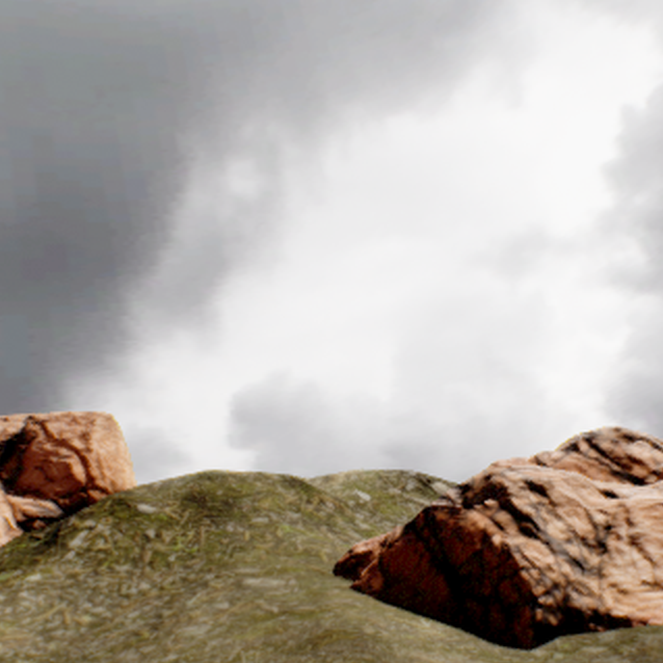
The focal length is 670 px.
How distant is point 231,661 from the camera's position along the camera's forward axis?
1975cm

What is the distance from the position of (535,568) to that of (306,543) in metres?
16.1

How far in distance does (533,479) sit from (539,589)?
6.56 metres

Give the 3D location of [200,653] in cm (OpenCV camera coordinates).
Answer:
(-423, 1070, 2107)

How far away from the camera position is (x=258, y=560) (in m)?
32.2

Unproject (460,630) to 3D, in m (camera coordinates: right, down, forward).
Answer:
(4.31, 10.09, 20.85)

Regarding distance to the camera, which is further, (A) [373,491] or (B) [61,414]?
(B) [61,414]

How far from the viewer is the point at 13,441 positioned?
48931 mm

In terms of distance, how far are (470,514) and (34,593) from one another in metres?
21.5

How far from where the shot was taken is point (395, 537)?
27.0 meters

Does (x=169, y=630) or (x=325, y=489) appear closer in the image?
(x=169, y=630)

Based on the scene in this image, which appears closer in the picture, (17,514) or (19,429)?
(17,514)

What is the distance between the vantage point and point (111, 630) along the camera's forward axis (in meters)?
27.0

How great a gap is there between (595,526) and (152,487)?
107 ft

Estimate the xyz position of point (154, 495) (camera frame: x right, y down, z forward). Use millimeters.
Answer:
(-11721, 11466, 44755)

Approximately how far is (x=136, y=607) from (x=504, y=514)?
16922 mm

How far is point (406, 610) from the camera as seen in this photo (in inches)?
911

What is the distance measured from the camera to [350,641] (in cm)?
1919

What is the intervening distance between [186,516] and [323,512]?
27.3 ft

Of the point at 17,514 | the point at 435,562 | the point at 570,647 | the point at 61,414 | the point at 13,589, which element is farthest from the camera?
the point at 61,414

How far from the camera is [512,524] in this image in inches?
944

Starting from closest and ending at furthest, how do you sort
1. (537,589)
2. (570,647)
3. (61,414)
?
(570,647) < (537,589) < (61,414)

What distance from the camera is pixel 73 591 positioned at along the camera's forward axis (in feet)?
104
